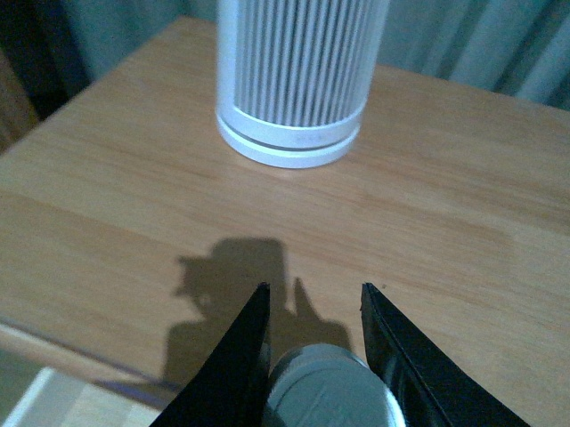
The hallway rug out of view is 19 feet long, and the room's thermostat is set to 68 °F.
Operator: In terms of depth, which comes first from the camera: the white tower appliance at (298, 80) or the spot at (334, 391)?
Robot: The spot at (334, 391)
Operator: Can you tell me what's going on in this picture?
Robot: A black two-fingered gripper is over a wooden surface, with a white ribbed cylindrical object standing farther back.
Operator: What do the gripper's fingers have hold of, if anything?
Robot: A rounded grey-green object
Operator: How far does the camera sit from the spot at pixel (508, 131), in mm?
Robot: Roughly 343 millimeters
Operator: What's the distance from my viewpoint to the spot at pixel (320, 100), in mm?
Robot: Roughly 246 millimeters
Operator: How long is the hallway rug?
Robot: 19 feet
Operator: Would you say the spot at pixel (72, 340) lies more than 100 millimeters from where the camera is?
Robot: Yes
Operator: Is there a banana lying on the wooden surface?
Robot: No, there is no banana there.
